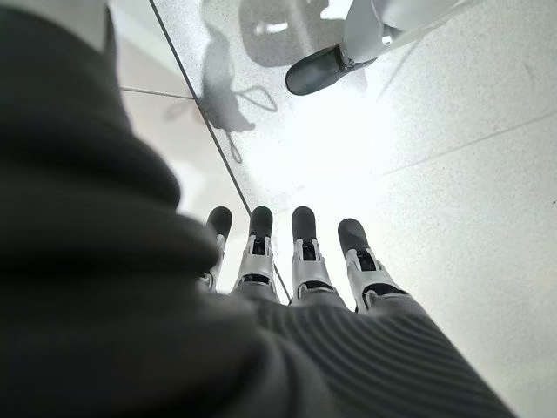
The distance from the camera to pixel (530,78) comes out to 44.6 centimeters.
Pixel (472,158) appears at a camera distance of 49.9 centimeters.
A string stretched from pixel (472,158) to pixel (530,78) would measure 16.1 centimeters.
In this image, the depth of pixel (460,300) is roughly 58.8 centimeters.
